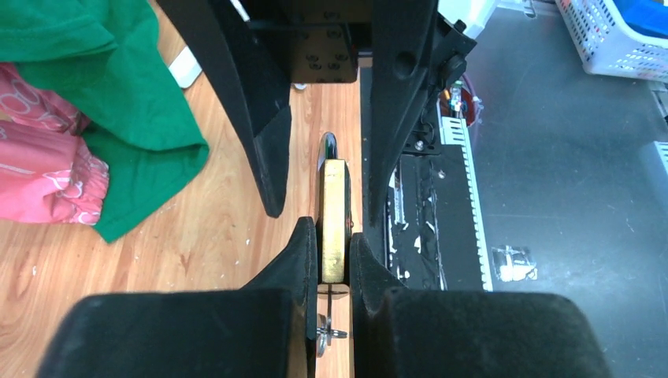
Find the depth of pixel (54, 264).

The depth is 356 millimeters.

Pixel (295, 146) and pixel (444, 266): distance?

The distance is about 246 millimeters.

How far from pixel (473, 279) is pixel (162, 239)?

I'd say 370 millimeters.

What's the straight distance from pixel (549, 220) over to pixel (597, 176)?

About 128 millimeters apart.

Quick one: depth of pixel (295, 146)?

Its depth is about 458 millimeters.

